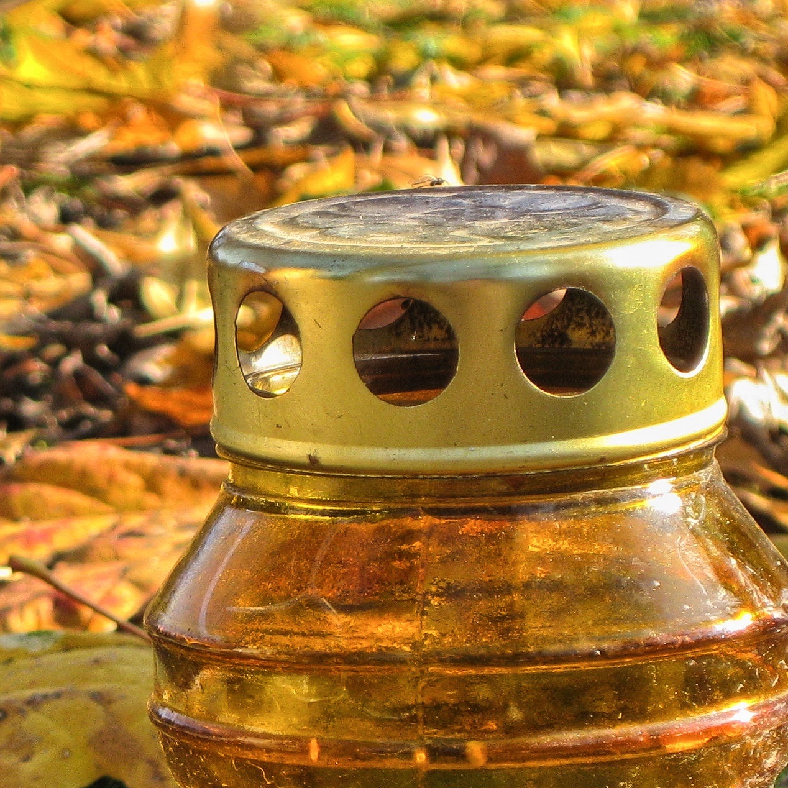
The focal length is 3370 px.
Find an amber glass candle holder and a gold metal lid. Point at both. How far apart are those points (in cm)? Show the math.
Amber glass candle holder: pixel (481, 721), depth ~ 38.1 cm
Gold metal lid: pixel (467, 332), depth ~ 37.5 cm
Difference in the image plane ~ 4.4 cm
Depth difference = 38.1 - 37.5 = 0.6 cm
Total distance = sqrt(difference in the image plane**2 + depth difference**2) = sqrt(4.4**2 + 0.6**2) = 4.4 cm
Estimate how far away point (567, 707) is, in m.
0.381
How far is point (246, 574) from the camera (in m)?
0.394
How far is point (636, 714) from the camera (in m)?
0.383
